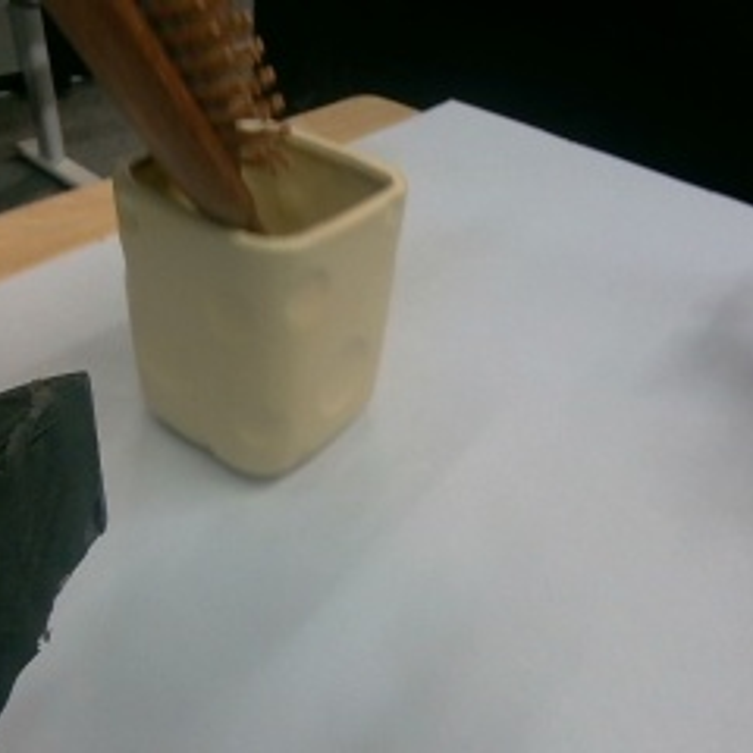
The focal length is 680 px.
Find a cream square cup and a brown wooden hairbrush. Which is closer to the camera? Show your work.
Cream square cup: pixel (255, 305), depth ~ 21.3 cm
Brown wooden hairbrush: pixel (170, 51), depth ~ 16.6 cm
Compare the depths: 16.6 < 21.3
Answer: brown wooden hairbrush
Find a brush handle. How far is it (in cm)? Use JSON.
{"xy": [130, 70], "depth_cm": 16.0}
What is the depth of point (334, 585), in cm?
24.2
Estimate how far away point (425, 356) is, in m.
0.35
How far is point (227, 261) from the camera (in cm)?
20.7
